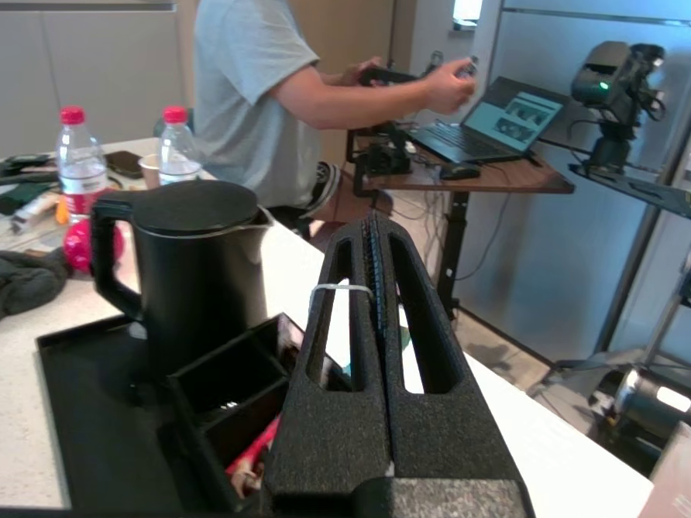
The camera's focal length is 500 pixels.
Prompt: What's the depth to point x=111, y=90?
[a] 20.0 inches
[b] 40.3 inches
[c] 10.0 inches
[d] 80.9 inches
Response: d

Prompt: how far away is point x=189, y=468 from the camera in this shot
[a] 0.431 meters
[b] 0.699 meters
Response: a

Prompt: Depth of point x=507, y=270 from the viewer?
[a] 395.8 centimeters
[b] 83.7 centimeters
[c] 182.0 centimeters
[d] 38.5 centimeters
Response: c

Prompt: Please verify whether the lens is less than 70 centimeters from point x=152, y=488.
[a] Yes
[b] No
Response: a

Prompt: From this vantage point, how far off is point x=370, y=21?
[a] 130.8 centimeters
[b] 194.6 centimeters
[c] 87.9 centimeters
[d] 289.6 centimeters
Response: d

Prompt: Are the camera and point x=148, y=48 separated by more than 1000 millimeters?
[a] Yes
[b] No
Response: a

